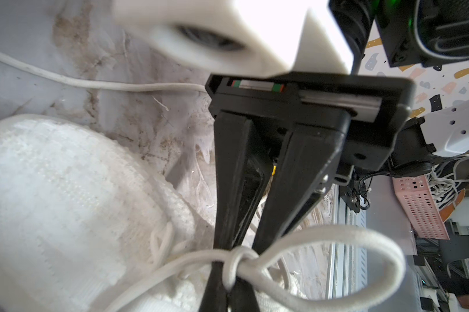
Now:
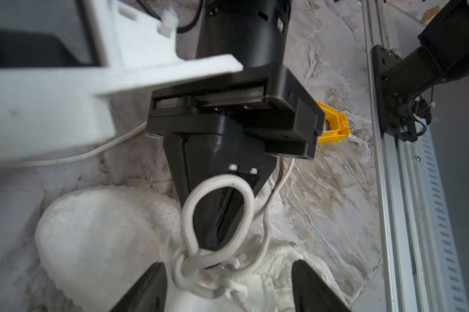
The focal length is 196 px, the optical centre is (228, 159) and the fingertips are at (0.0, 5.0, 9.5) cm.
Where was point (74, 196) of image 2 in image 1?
[53, 123]
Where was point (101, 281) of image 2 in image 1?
[52, 260]
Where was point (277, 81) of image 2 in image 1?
[409, 96]
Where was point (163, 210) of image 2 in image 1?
[163, 190]
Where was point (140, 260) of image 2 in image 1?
[115, 245]
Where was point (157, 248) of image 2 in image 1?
[144, 235]
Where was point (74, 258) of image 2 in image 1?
[19, 211]
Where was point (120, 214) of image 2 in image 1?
[108, 174]
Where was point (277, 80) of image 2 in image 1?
[409, 95]
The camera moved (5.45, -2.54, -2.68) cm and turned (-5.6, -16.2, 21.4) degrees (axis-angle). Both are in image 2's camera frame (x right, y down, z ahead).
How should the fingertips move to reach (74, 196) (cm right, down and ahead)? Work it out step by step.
In image 1: (53, 123)
Lens distortion: small
With the camera's turn undone = (53, 123) rotated by (5.6, 16.2, -21.4) degrees = (129, 158)
Disparity in x = 129 - 74 = 55 px
Pixels from centre = 129 - 228 = -99 px
Depth = (focal length * move right - pixels from centre * move ahead) / disparity = (196 * 5.45 - (-99) * (-2.68)) / 55 = (1068.2 - 265.32) / 55 = 802.88 / 55 = 14.6 cm
Right of the camera: about -11.5 cm
Down from the camera: about 2.6 cm
Offset = (right, down, depth) - fingertips = (-11.5, 2.6, 14.6) - (0.0, 5.0, 9.5) = (-11.5, -2.4, 5.1) cm
Between the fingers? no
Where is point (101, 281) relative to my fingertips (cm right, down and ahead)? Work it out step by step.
In image 1: (52, 260)
Lens distortion: small
With the camera's turn undone = (52, 260) rotated by (5.6, 16.2, -21.4) degrees = (172, 261)
Disparity in x = 172 - 101 = 71 px
Pixels from centre = 172 - 228 = -56 px
Depth = (focal length * move right - pixels from centre * move ahead) / disparity = (196 * 5.45 - (-56) * (-2.68)) / 71 = (1068.2 - 150.08) / 71 = 918.12 / 71 = 12.9 cm
Right of the camera: about -8.4 cm
Down from the camera: about 7.4 cm
Offset = (right, down, depth) - fingertips = (-8.4, 7.4, 12.9) - (0.0, 5.0, 9.5) = (-8.4, 2.4, 3.4) cm
Between the fingers? no
